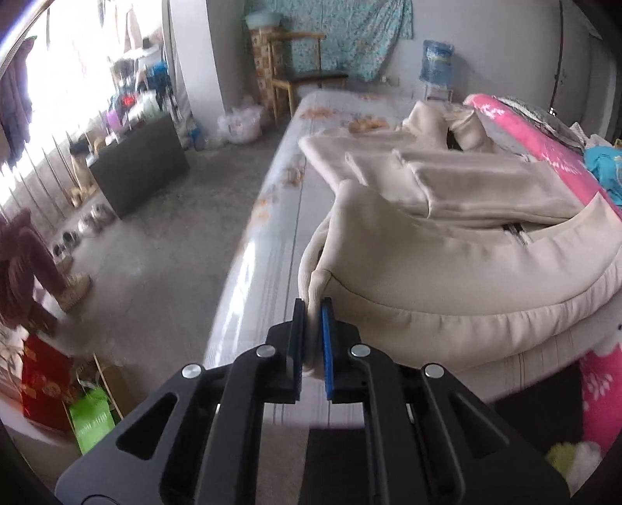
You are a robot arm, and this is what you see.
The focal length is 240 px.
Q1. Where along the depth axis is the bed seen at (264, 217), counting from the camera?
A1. about 0.253 metres

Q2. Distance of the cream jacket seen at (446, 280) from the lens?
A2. about 0.162 metres

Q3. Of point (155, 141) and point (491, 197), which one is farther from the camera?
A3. point (155, 141)

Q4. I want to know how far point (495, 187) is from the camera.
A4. about 0.238 metres

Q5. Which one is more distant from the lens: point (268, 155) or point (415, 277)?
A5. point (268, 155)

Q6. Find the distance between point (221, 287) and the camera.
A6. about 0.758 metres

